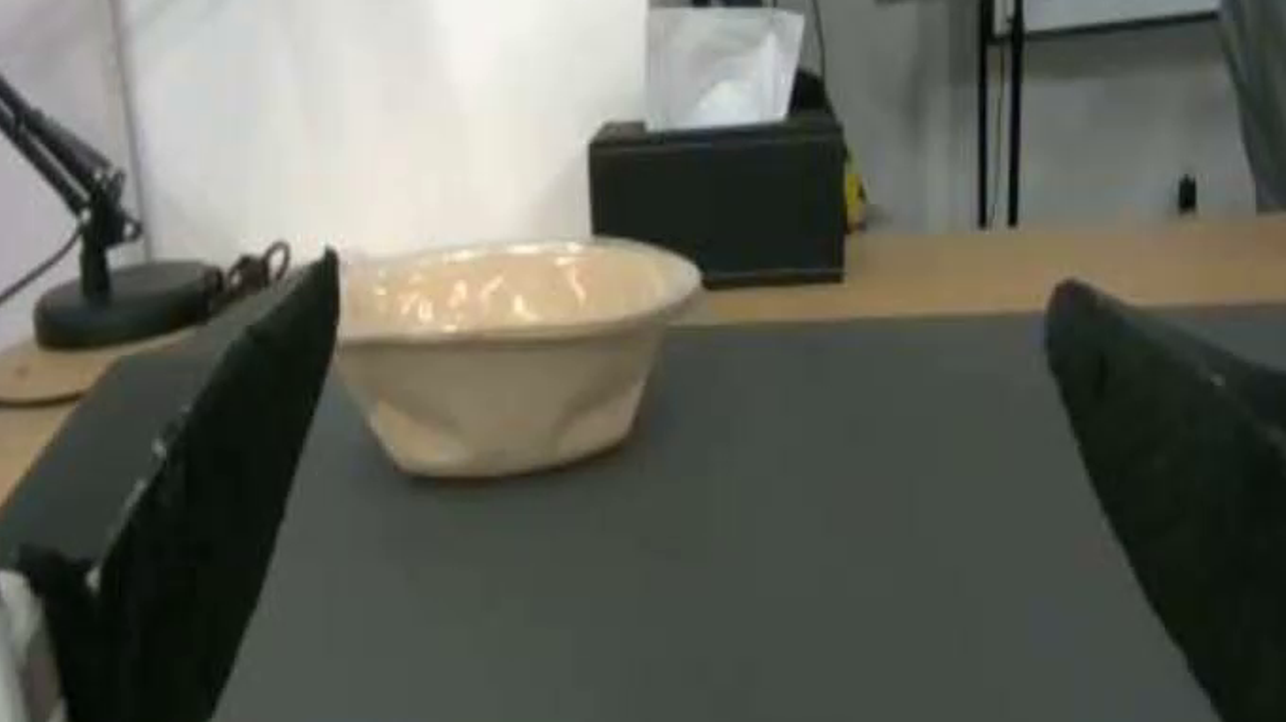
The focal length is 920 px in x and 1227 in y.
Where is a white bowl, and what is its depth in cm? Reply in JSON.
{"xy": [498, 360], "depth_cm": 42.5}
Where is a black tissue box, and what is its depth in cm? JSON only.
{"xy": [744, 199], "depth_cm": 71.5}
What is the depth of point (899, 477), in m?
0.443
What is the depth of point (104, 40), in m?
0.888
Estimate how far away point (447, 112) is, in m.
0.890
